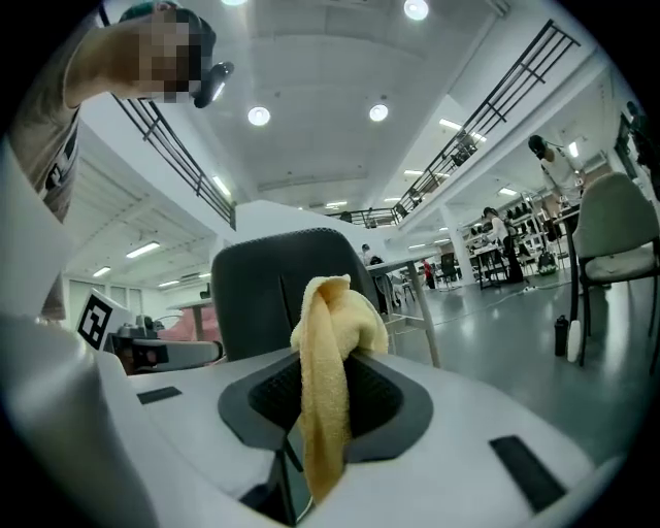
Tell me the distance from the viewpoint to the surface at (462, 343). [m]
1.06 m
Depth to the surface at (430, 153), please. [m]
5.22 m
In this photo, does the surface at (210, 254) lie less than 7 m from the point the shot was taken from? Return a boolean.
true
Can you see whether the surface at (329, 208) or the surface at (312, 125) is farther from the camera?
the surface at (329, 208)
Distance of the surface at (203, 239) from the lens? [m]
3.24 m
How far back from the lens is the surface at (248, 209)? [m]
3.91 m
